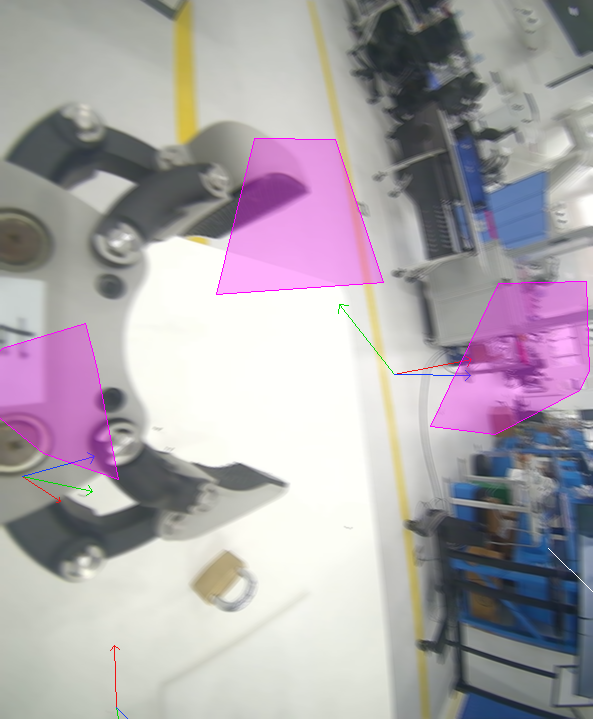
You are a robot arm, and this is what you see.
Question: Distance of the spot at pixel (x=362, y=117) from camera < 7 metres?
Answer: Yes

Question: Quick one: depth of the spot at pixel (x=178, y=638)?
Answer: 0.23 metres

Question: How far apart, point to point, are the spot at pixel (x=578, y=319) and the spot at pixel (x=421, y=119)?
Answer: 2.55 metres

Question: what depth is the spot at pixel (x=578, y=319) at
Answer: 1.94 metres

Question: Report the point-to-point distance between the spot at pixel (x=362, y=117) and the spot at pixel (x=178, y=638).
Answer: 3.68 metres

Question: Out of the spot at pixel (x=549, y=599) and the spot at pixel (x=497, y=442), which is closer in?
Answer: The spot at pixel (x=549, y=599)

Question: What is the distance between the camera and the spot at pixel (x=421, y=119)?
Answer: 2.76 metres

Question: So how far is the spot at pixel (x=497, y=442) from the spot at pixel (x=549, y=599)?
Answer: 3.17 metres

